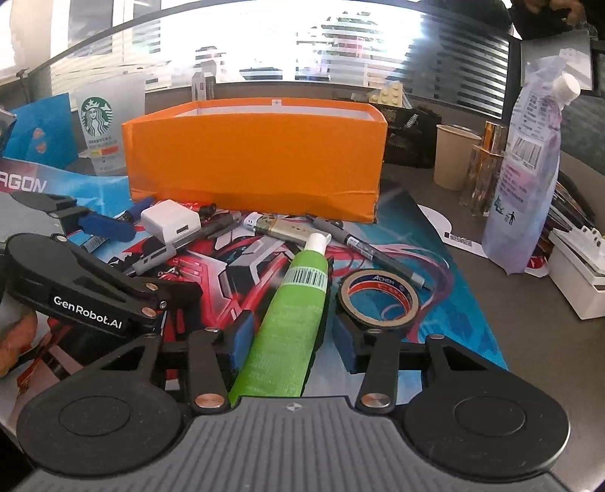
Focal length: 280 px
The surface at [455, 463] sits 3 centimeters from the camera.
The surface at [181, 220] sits 24 centimeters from the camera.
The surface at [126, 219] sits 26 centimeters from the camera.
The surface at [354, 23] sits 43 centimeters from the camera.
